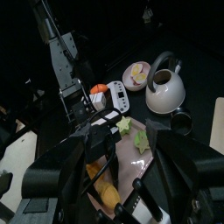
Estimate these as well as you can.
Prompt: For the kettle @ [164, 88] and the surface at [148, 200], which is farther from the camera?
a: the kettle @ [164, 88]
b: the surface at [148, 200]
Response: a

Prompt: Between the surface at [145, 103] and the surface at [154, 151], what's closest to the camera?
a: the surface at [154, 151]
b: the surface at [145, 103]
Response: a

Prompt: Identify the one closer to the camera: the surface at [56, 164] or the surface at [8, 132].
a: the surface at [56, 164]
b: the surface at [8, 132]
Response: a

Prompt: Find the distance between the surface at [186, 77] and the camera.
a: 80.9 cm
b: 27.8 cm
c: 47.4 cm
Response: c

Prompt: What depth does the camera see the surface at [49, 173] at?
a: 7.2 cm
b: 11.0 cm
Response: a

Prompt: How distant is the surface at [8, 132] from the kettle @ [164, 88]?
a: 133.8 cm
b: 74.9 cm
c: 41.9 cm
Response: b

